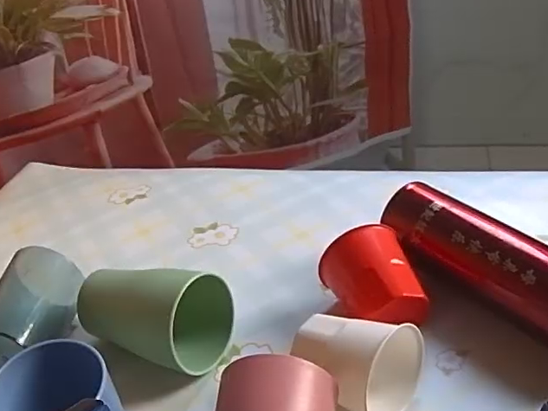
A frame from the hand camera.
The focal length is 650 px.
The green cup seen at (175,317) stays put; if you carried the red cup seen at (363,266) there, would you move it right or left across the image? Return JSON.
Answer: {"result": "left"}
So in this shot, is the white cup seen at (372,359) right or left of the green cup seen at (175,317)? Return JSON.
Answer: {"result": "right"}
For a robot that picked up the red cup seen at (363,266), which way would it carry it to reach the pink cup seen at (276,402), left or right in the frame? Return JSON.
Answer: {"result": "left"}
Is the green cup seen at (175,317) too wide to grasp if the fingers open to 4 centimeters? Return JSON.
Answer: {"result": true}
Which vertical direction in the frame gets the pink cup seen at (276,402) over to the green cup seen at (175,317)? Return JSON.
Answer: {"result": "up"}
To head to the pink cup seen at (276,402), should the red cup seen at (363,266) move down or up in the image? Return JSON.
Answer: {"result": "down"}
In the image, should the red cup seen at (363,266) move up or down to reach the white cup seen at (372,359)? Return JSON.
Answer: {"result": "down"}
